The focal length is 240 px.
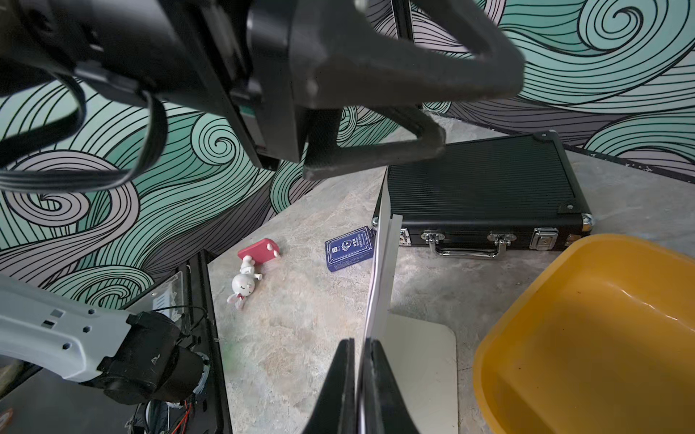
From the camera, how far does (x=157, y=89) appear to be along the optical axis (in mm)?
94

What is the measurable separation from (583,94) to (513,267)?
33.7 centimetres

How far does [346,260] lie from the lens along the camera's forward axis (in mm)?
438

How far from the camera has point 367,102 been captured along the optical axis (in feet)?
0.250

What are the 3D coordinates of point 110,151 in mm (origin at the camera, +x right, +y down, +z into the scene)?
(-446, -108, 447)

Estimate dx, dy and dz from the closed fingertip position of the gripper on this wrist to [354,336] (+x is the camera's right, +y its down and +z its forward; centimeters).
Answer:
(0.1, 11.5, 26.1)

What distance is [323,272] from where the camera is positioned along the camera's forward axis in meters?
0.454

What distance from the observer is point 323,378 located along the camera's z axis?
1.091 ft

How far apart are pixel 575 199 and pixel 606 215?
0.302 feet

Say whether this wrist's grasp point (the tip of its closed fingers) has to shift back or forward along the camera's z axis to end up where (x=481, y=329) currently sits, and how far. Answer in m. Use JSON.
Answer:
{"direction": "forward", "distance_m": 0.218}

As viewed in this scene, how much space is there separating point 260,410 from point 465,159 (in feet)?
1.615

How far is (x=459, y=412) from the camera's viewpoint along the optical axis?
0.883ft

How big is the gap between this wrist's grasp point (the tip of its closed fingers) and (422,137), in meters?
0.107

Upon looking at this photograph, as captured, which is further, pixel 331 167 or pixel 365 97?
pixel 331 167

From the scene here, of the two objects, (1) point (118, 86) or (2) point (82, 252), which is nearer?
(1) point (118, 86)

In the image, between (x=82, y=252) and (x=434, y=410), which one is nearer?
(x=434, y=410)

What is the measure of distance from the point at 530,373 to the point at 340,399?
1.007 ft

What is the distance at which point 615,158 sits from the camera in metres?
0.442

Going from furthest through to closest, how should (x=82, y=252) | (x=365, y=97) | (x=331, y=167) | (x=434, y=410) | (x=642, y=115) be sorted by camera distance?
(x=82, y=252), (x=642, y=115), (x=434, y=410), (x=331, y=167), (x=365, y=97)

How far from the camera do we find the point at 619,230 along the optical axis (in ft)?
1.122

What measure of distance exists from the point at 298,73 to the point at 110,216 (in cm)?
63.1

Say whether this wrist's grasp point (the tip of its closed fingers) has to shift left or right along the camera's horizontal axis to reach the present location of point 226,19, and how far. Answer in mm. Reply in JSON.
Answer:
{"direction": "left", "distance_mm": 32}

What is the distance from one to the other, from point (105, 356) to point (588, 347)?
0.536 metres

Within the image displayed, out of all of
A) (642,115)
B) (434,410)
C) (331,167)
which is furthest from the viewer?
(642,115)

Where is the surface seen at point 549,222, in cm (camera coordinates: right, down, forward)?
(25.6, 1.0, 31.9)

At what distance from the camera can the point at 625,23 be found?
0.355 meters

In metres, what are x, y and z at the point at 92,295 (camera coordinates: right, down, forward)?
(-0.562, 0.162, 0.524)
